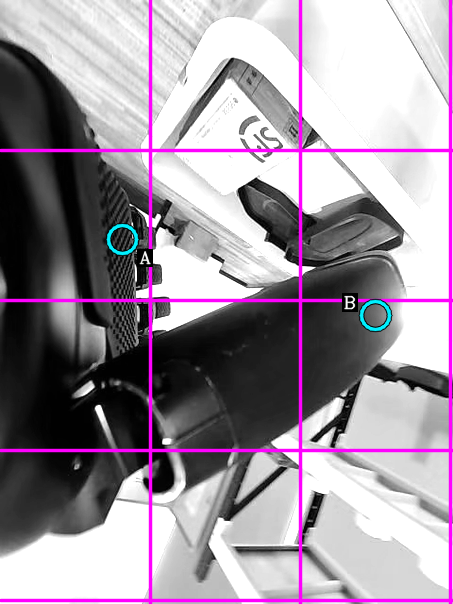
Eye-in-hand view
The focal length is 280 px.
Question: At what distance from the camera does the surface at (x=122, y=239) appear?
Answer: ~7.9 cm

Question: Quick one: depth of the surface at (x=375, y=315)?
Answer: ~7.6 cm

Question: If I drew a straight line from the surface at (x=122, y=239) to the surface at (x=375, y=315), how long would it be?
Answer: ~7.2 cm

